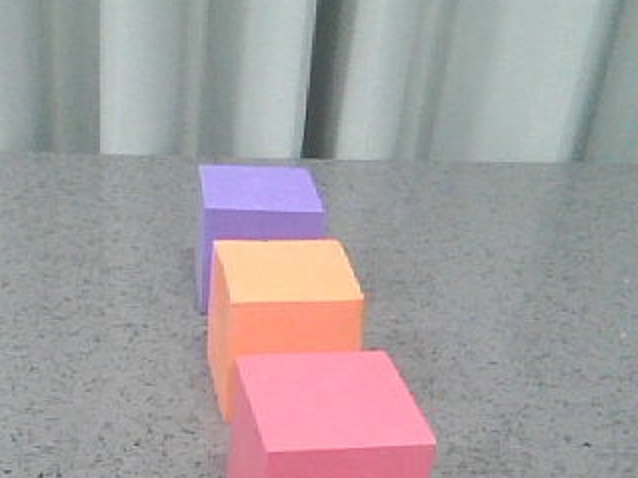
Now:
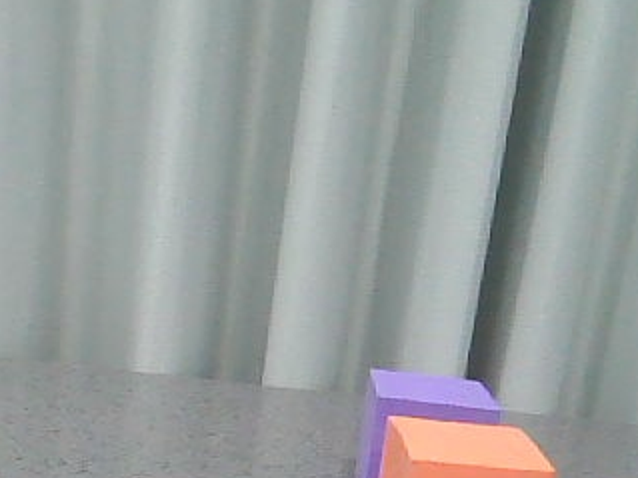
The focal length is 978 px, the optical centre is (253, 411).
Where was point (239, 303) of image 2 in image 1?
[63, 62]
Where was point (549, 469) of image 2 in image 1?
[359, 294]
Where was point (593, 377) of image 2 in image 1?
[429, 112]
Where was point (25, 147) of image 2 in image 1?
out of view
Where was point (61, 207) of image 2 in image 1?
out of view
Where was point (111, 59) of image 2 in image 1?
out of view
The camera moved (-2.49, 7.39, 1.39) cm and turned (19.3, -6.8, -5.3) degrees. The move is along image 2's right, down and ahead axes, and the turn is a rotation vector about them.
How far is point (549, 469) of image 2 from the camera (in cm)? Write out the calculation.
In image 1: (359, 294)
Lens distortion: small
With the camera's turn undone = (359, 294) rotated by (-19.3, 6.8, 5.3) degrees = (478, 645)
Parallax in y = 645 - 469 = 176 px
Pixels from centre = 645 - 411 = 234 px
Depth = (focal length * move down - pixels from centre * move ahead) / parallax = (978 * 7.39 - 234 * 1.39) / 176 = (7227.42 - 325.26) / 176 = 6902.16 / 176 = 39.2 cm
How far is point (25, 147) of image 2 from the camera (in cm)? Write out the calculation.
In image 1: out of view, so can't triangulate
Depth by eye: about 68.5 cm
